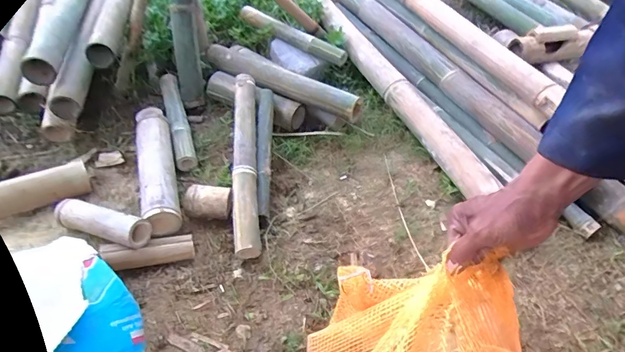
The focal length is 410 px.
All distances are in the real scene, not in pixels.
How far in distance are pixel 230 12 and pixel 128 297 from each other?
1020 millimetres

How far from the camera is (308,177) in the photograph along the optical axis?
1.091m

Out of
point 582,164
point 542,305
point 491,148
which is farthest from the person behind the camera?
point 491,148

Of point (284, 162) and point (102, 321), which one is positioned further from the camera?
point (284, 162)

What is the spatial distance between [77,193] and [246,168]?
431mm

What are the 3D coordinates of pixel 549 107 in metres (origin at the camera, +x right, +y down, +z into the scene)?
(0.543, -0.157, 0.942)

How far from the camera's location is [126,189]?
104.8 cm

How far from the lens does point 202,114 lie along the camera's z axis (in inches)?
48.50

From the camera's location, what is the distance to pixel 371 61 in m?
1.250

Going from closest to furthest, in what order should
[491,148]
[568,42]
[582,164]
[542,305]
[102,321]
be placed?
[582,164] < [102,321] < [542,305] < [491,148] < [568,42]

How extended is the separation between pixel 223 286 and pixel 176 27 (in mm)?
788

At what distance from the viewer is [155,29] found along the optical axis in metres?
1.251

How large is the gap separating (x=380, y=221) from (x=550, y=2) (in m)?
1.132

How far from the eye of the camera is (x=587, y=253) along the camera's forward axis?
36.19 inches

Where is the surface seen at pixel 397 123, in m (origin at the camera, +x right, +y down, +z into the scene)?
(0.246, -0.153, 1.190)

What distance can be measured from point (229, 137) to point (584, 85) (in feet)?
3.072

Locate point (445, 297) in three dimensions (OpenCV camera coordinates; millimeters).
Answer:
(148, 136, 459)

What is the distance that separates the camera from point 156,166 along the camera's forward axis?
39.06 inches

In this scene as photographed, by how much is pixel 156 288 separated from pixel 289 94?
61.6 cm

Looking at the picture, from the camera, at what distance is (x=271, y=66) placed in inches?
47.30

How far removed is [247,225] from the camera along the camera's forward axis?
902 millimetres

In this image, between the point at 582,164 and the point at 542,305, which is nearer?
the point at 582,164

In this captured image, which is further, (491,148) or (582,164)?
(491,148)
